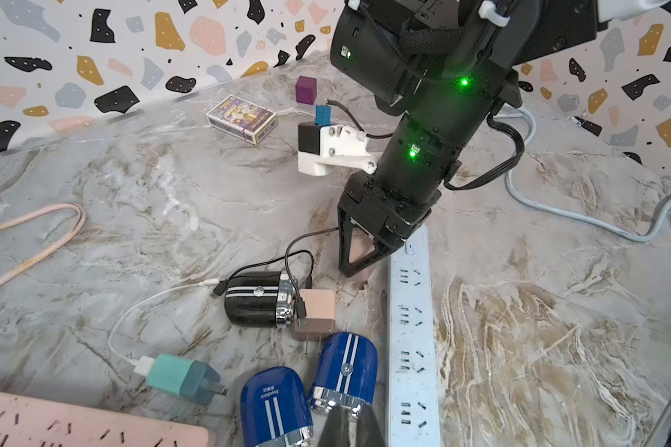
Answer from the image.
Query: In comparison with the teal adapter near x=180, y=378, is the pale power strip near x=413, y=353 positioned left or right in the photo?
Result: Right
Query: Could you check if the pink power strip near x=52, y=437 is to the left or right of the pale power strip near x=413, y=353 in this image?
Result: Left
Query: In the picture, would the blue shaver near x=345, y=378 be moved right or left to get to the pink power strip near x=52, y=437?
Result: Left
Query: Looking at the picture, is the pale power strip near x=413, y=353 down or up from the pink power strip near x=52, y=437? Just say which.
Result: Up
